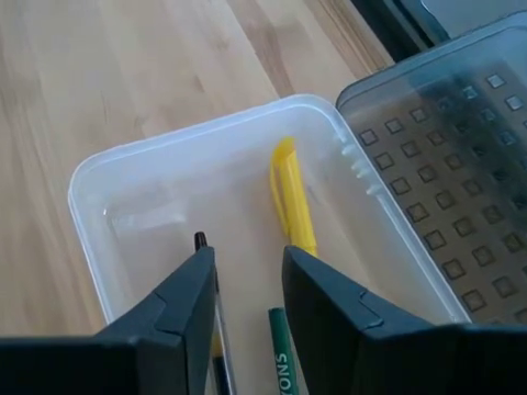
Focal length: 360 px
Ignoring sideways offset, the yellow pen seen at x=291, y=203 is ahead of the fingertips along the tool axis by 75 millimeters.
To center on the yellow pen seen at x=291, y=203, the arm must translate right.
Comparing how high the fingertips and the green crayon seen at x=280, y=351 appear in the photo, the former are higher.
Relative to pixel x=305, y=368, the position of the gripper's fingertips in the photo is higher.
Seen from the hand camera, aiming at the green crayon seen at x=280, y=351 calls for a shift down.
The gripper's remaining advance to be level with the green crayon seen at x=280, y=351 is 28 millimeters.
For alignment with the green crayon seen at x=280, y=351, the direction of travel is right.
